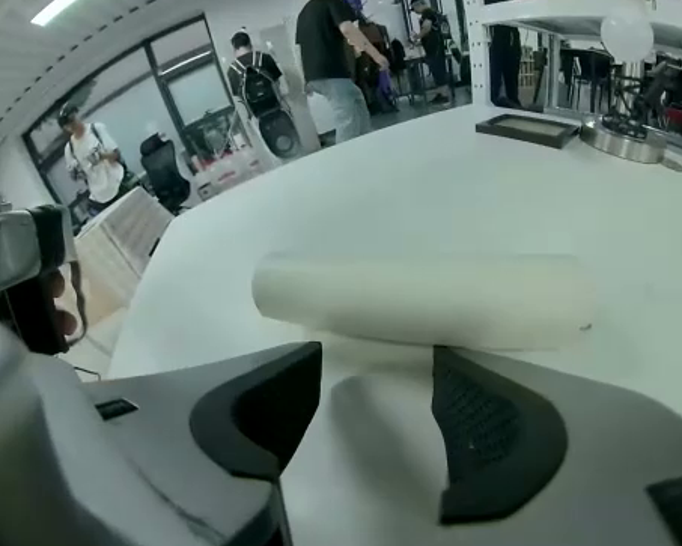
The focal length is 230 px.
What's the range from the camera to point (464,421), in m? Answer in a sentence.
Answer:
Its depth is about 0.067 metres.
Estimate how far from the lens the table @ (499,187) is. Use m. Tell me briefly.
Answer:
Maybe 0.177 metres.
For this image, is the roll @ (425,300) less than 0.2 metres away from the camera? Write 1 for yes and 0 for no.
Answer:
1
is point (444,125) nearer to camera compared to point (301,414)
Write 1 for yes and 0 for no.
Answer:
0
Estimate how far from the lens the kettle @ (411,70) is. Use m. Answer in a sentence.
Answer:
I don't see the kettle anywhere in the frame.
